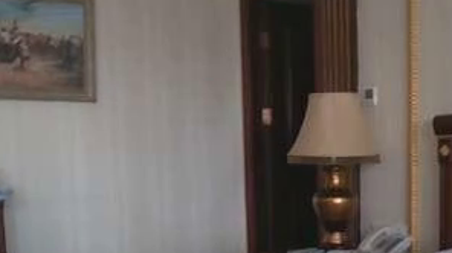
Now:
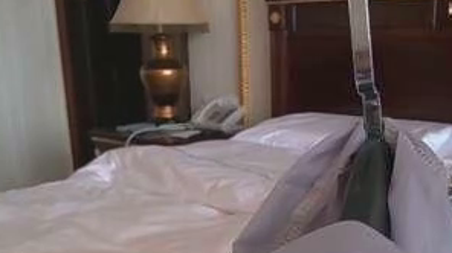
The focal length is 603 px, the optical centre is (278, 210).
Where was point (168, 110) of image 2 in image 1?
[338, 236]
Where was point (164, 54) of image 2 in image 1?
[336, 183]
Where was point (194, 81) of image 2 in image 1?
[365, 209]
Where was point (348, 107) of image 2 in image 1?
out of view
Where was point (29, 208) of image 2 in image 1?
out of view
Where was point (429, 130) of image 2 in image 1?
out of view
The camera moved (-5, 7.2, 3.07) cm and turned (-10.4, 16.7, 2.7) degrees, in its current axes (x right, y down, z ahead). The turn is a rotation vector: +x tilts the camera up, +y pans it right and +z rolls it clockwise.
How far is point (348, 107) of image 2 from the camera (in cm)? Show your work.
Same point in image 1: out of view, so can't triangulate
Depth by eye ≈ 234.9 cm
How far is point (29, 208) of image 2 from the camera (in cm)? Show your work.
Same point in image 1: out of view, so can't triangulate
Depth by eye ≈ 143.3 cm
